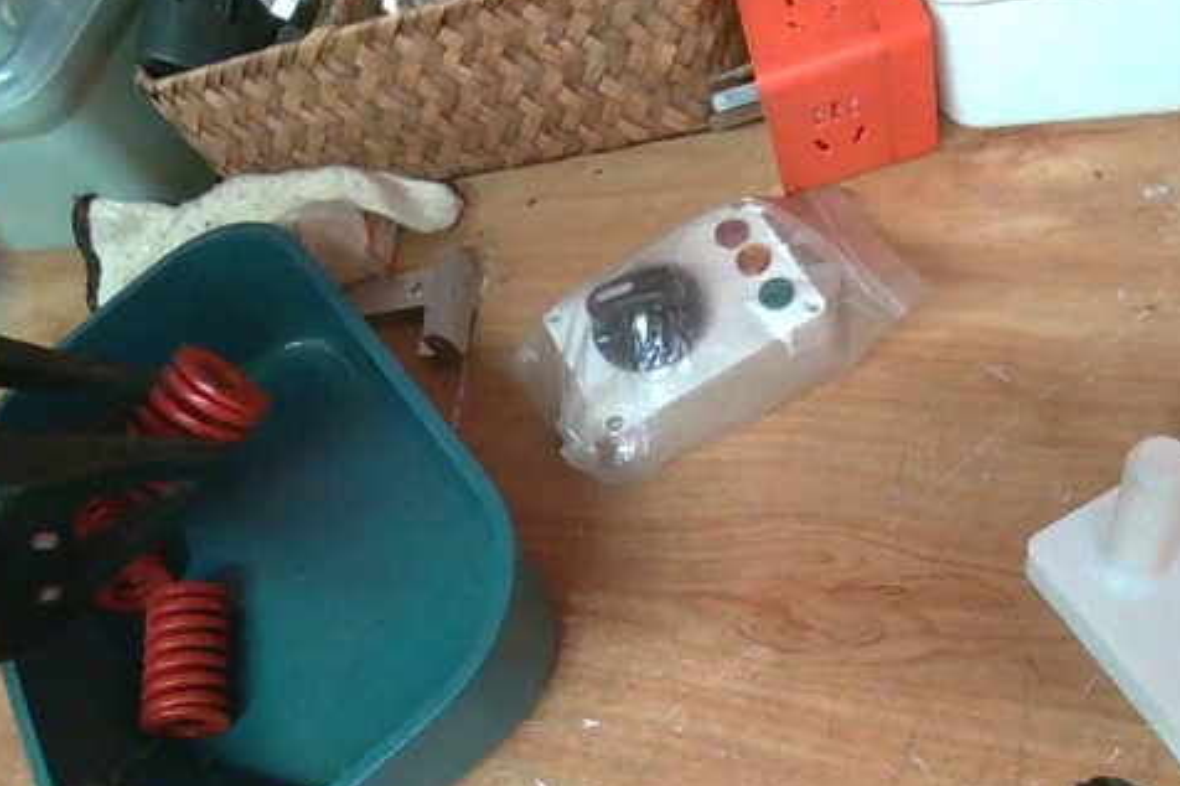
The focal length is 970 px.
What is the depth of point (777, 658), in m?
0.296
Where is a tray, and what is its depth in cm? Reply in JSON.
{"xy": [417, 591], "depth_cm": 34.8}
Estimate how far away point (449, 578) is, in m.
0.346
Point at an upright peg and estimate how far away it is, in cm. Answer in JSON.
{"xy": [1144, 509], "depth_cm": 22.1}
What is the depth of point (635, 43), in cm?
35.7
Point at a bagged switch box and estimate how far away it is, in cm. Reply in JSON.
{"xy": [692, 326], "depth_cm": 31.0}
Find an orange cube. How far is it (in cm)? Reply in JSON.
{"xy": [834, 53], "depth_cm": 32.2}
